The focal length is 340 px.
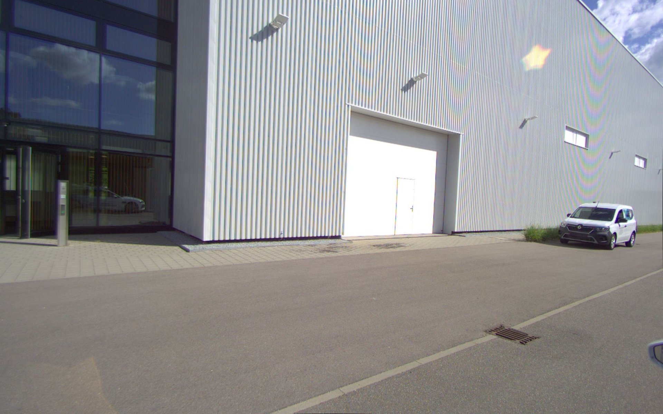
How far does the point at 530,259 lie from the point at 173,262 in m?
9.13

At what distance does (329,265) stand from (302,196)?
11.7 ft

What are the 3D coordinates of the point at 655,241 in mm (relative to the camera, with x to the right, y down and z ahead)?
(16147, 1531, 17068)

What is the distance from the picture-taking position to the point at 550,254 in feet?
35.4

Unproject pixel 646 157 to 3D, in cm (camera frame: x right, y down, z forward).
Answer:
(3246, -517, 3525)

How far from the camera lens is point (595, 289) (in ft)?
22.2

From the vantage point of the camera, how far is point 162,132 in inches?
455

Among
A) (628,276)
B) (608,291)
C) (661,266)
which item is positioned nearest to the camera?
(608,291)

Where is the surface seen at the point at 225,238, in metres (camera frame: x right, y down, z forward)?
(-2.95, 0.76, 9.26)

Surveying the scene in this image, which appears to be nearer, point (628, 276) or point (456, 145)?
point (628, 276)

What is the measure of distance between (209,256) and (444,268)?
5.29 metres

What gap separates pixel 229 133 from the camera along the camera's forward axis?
903 cm

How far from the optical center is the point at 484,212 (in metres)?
16.9

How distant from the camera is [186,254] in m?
7.45

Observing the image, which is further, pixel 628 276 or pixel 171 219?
pixel 171 219

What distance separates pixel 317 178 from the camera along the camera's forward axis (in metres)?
10.8

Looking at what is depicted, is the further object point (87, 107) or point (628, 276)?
point (87, 107)

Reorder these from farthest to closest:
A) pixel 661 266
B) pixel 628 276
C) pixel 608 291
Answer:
pixel 661 266 > pixel 628 276 > pixel 608 291

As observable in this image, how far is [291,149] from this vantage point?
1015cm

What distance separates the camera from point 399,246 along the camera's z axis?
34.0 feet

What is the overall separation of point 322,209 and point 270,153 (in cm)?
246

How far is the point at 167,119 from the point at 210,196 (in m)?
5.30

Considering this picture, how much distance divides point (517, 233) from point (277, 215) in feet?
41.7
